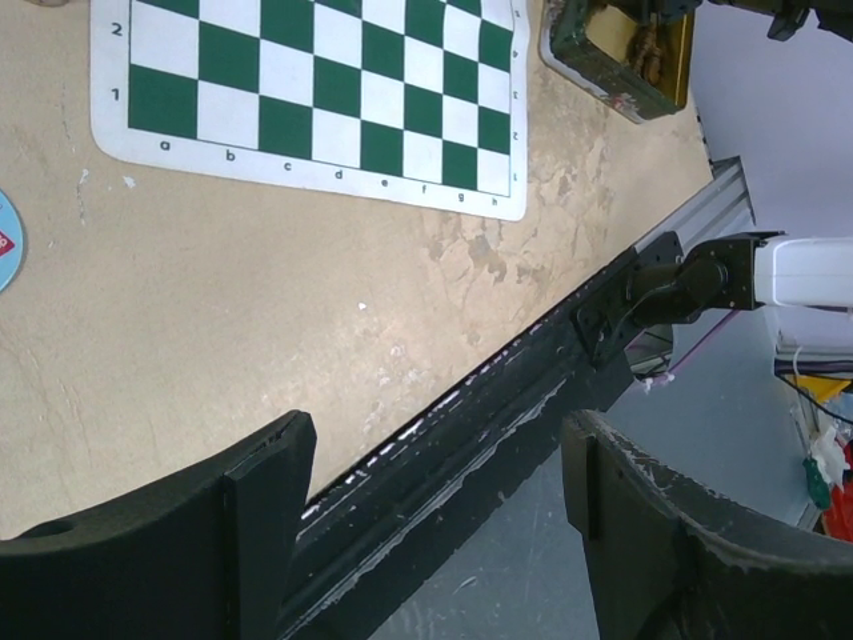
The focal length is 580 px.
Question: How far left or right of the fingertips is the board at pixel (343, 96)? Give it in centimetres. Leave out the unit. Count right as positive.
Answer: -8.7

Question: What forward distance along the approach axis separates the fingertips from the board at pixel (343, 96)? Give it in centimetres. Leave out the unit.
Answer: 31.5

